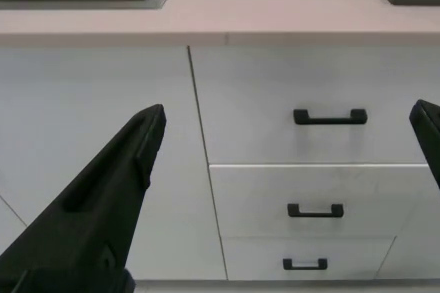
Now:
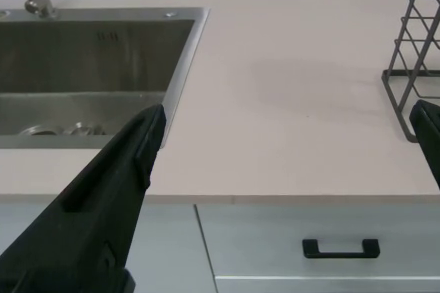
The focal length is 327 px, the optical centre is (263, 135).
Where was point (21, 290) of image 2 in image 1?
on the gripper
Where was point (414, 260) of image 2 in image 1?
[401, 129]
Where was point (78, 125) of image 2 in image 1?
hidden
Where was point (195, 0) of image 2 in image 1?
out of view
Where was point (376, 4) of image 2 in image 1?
out of view
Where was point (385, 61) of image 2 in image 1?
out of view
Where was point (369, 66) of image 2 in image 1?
out of view
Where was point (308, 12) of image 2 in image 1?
out of view
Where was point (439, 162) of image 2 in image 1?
on the gripper
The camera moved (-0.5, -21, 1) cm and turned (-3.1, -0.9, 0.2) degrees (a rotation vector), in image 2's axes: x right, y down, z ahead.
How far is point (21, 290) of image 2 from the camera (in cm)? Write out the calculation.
In image 1: it moves with the camera, so can't triangulate
Estimated depth: about 6.2 cm
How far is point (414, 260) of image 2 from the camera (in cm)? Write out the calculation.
In image 1: (401, 129)
Lens distortion: small
Corrected for the turn = (401, 129) rotated by (3.1, 0.9, -0.2) degrees = (407, 111)
Parallax in y = 111 - 260 = -149 px
Pixels from centre = 111 - 135 = -24 px
Depth = (focal length * move down - pixels from centre * move ahead) / parallax = (327 * (-21) - (-24) * 1) / (-149) = (-6867 - (-24)) / (-149) = -6843 / (-149) = 45.9 cm
